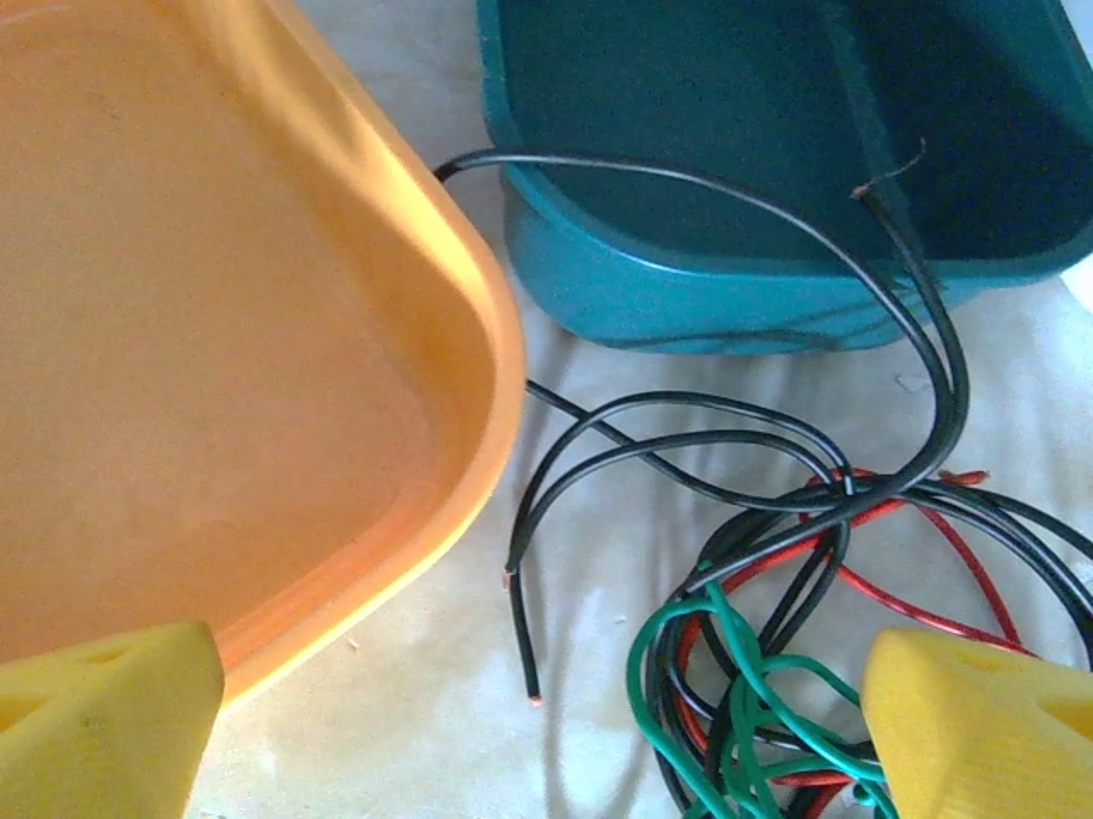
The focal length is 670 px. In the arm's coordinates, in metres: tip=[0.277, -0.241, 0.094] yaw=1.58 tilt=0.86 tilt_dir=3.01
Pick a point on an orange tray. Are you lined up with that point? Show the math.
Orange tray: at (263, 348)
Spot straight below the gripper: (486, 676)
Error right in the picture ≈ -0.065 m
Error up in the picture ≈ 0.085 m
Picture right, in the arm's axes = (cos(yaw), sin(yaw)) = (cos(1.58), sin(1.58)) = (-0.009, 1.000)
Picture up, in the arm's axes = (-sin(yaw), cos(yaw)) = (-1.000, -0.009)
Move = error right × picture right + error up × picture up = -0.065 × (-0.009, 1.000) + 0.085 × (-1.000, -0.009) = (-0.084, -0.066) m
Target = tip + move = (0.277, -0.241) + (-0.084, -0.066) = (0.193, -0.307) m
Length of the move = √((-0.084)² + (-0.066)²) = 0.107 m
Lined up (within 0.02 m)? 0.107 ≥ 0.02, so no
